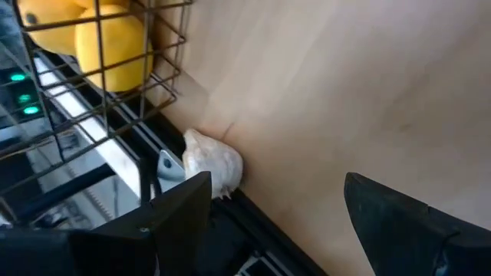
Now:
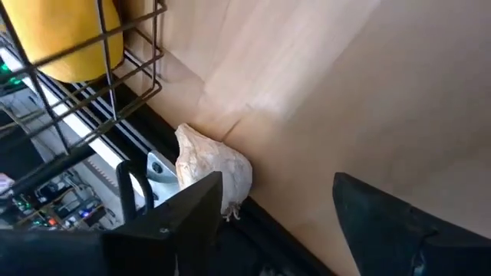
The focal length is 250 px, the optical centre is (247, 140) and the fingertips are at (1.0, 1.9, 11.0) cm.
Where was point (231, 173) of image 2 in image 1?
[225, 161]
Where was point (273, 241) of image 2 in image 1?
[257, 225]
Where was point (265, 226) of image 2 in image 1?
[251, 213]
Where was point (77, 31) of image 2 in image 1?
[125, 52]
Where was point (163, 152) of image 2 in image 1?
[173, 150]
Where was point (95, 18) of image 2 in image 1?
[141, 43]
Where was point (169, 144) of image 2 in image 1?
[177, 144]
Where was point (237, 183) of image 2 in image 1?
[230, 169]
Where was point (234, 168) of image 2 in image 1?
[228, 158]
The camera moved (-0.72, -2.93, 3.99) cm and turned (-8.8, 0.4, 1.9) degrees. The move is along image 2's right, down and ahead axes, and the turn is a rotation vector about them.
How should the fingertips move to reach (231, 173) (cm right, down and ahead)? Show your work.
Match in image 1: (225, 161)
Lens distortion: small
With the camera's turn undone = (225, 161) rotated by (8.8, -0.4, -1.9) degrees = (223, 123)
Disparity in y = 123 − 173 = -50 px
Pixels from centre = 123 − 140 = -17 px
Depth = (focal length × move down − pixels from centre × move ahead) ÷ disparity = (250 × (-2.93) − (-17) × 3.99) ÷ (-50) = (-732.5 − (-67.83)) ÷ (-50) = -664.67 ÷ (-50) = 13.3 cm
Right of the camera = (x − centre x) × depth ÷ focal length = (231 − 247) × 13.3 ÷ 250 = -0.9 cm
Down from the camera = (y − centre y) × depth ÷ focal length = (173 − 140) × 13.3 ÷ 250 = 1.8 cm
Offset = (right, down, depth) − fingertips = (-0.9, 1.8, 13.3) − (1.0, 1.9, 11.0) = (-1.9, -0.1, 2.3) cm
Is that point where the fingertips would close? no
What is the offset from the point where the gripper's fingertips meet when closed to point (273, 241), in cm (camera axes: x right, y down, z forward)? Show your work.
Match in image 1: (257, 225)
Lens distortion: small
With the camera's turn undone = (257, 225) rotated by (8.8, -0.4, -1.9) degrees = (257, 184)
Disparity in y = 184 − 241 = -57 px
Pixels from centre = 184 − 140 = 44 px
Depth = (focal length × move down − pixels from centre × move ahead) ÷ disparity = (250 × (-2.93) − 44 × 3.99) ÷ (-57) = (-732.5 − 175.56) ÷ (-57) = -908.06 ÷ (-57) = 15.9 cm
Right of the camera = (x − centre x) × depth ÷ focal length = (273 − 247) × 15.9 ÷ 250 = 1.7 cm
Down from the camera = (y − centre y) × depth ÷ focal length = (241 − 140) × 15.9 ÷ 250 = 6.4 cm
Offset = (right, down, depth) − fingertips = (1.7, 6.4, 15.9) − (1.0, 1.9, 11.0) = (0.7, 4.5, 4.9) cm
Is that point where the fingertips would close? no
